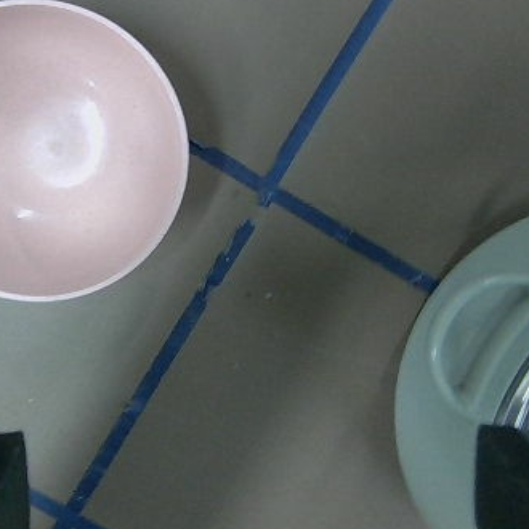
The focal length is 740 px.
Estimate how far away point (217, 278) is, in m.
0.463
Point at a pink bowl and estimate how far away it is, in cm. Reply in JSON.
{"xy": [36, 137], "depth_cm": 44.5}
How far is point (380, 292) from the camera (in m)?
0.465
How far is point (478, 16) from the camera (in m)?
0.445
